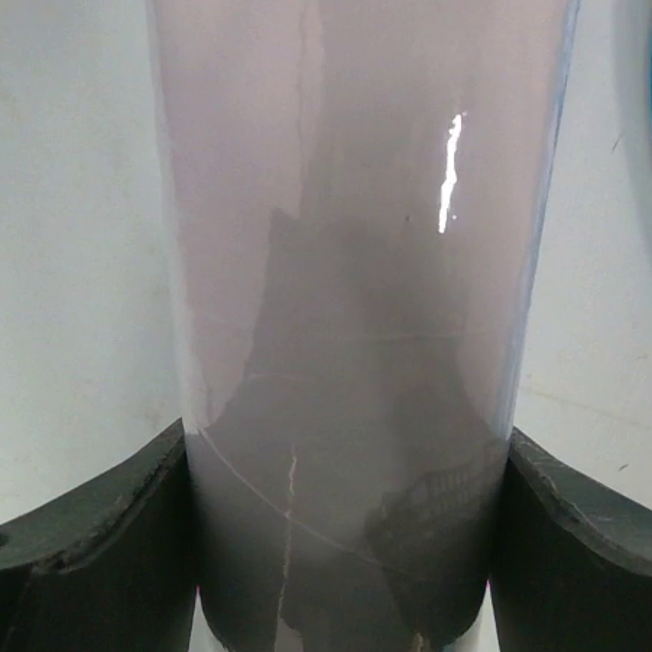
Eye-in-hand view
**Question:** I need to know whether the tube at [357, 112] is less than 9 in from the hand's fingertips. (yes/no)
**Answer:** Yes

